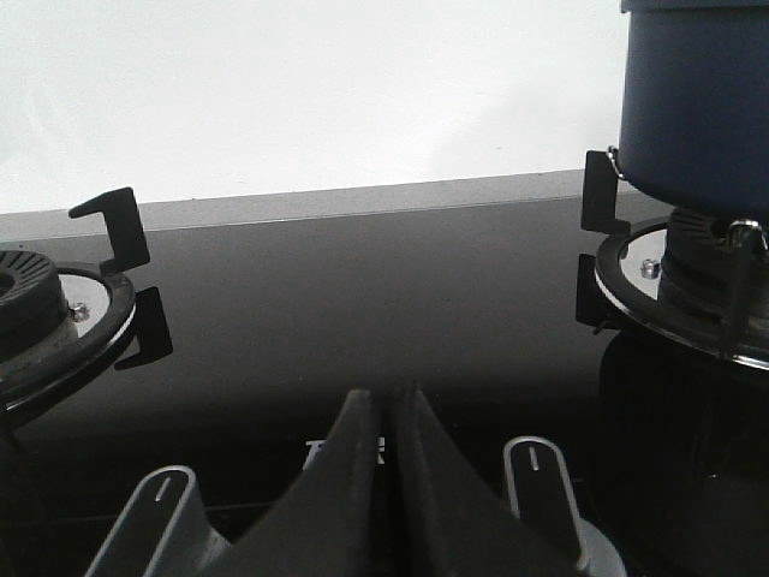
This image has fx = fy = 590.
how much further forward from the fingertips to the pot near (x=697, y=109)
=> 143 mm or so.
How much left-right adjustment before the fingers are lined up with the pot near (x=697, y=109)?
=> Something like 125 mm right.
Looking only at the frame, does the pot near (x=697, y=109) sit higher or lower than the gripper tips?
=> The pot near (x=697, y=109) is higher in the frame.
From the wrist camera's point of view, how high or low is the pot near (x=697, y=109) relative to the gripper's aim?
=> 46 mm up in the tool frame.
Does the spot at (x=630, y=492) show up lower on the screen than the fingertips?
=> Yes.
